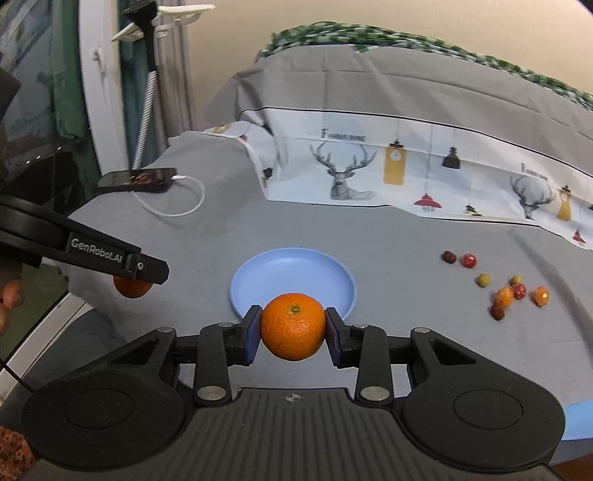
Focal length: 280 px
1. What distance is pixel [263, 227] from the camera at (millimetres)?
609 mm
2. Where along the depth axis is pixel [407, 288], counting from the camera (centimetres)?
46.2 cm
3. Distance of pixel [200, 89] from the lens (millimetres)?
999 mm
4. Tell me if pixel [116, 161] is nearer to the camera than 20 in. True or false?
False
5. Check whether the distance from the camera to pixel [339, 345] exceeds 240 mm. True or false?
False
